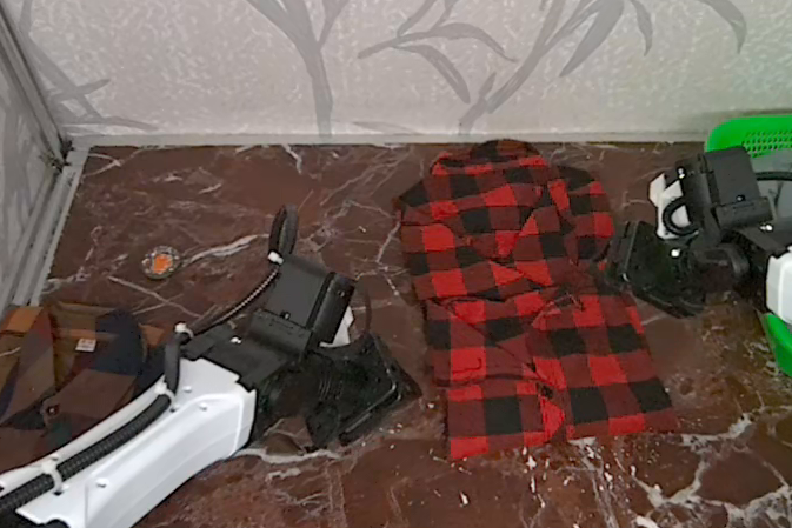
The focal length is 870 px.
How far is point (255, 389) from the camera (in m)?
0.609
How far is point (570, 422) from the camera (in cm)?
92.8
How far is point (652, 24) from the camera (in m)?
1.148
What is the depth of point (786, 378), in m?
1.005
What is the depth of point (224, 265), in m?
1.116
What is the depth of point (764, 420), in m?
0.977
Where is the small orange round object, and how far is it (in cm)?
(158, 262), 110.9 cm
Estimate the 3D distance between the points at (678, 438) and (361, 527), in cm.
36.0
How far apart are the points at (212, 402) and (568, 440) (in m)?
0.482
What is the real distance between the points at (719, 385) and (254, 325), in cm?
57.5
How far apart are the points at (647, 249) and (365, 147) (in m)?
0.517
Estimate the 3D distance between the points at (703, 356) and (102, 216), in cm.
79.8
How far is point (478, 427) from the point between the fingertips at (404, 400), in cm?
10.3
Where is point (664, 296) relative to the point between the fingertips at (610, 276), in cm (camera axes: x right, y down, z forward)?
3.4, 1.3, -9.6
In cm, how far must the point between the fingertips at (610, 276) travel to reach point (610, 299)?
10.3
